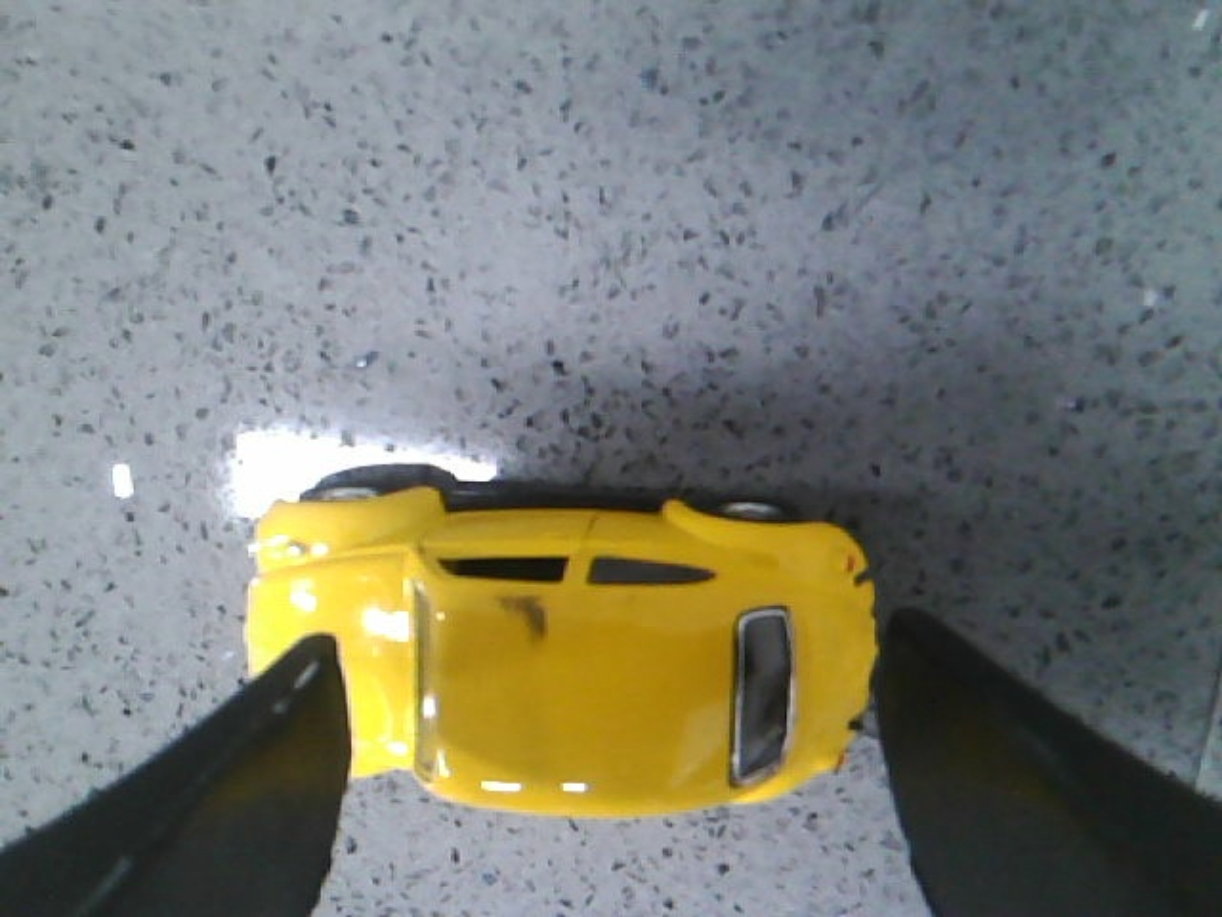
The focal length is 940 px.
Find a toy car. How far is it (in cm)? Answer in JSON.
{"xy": [558, 650], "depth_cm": 13.4}
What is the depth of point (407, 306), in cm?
16.6
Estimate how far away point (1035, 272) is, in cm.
15.6
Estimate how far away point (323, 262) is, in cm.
16.7
